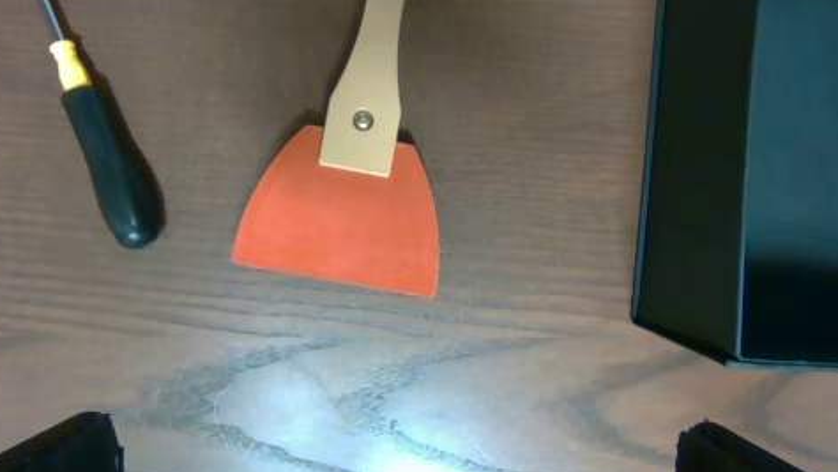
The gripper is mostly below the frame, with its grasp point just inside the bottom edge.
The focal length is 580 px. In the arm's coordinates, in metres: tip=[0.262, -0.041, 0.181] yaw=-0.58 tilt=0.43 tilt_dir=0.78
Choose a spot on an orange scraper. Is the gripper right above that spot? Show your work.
Orange scraper: pixel (340, 216)
Going straight down, the gripper lands at: (362, 300)
Error right in the image ≈ -0.011 m
Error up in the image ≈ 0.042 m
Image right, in the arm's axes = (cos(yaw), sin(yaw)) = (cos(-0.58), sin(-0.58)) = (0.836, -0.548)
Image up, in the arm's axes = (-sin(yaw), cos(yaw)) = (0.548, 0.836)
Move = error right × image right + error up × image up = -0.011 × (0.836, -0.548) + 0.042 × (0.548, 0.836) = (0.014, 0.041) m
New position = tip + move = (0.262, -0.041) + (0.014, 0.041) = (0.276, 0.000) m
Distance to move = √(0.014² + 0.041²) = 0.043 m
Lined up (within 0.02 m)? 0.043 ≥ 0.02, so no
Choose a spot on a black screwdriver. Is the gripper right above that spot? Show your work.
Black screwdriver: pixel (128, 195)
Going straight down, the gripper lands at: (362, 300)
Error right in the image ≈ -0.106 m
Error up in the image ≈ 0.050 m
Image right, in the arm's axes = (cos(yaw), sin(yaw)) = (cos(-0.58), sin(-0.58)) = (0.836, -0.548)
Image up, in the arm's axes = (-sin(yaw), cos(yaw)) = (0.548, 0.836)
Move = error right × image right + error up × image up = -0.106 × (0.836, -0.548) + 0.050 × (0.548, 0.836) = (-0.061, 0.100) m
New position = tip + move = (0.262, -0.041) + (-0.061, 0.100) = (0.201, 0.059) m
Distance to move = √((-0.061)² + 0.100²) = 0.117 m
Lined up (within 0.02 m)? 0.117 ≥ 0.02, so no
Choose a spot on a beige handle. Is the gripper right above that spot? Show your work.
Beige handle: pixel (365, 110)
Going straight down, the gripper lands at: (362, 300)
Error right in the image ≈ 0.000 m
Error up in the image ≈ 0.091 m
Image right, in the arm's axes = (cos(yaw), sin(yaw)) = (cos(-0.58), sin(-0.58)) = (0.836, -0.548)
Image up, in the arm's axes = (-sin(yaw), cos(yaw)) = (0.548, 0.836)
Move = error right × image right + error up × image up = 0.000 × (0.836, -0.548) + 0.091 × (0.548, 0.836) = (0.050, 0.076) m
New position = tip + move = (0.262, -0.041) + (0.050, 0.076) = (0.312, 0.035) m
Distance to move = √(0.050² + 0.076²) = 0.091 m
Lined up (within 0.02 m)? 0.091 ≥ 0.02, so no
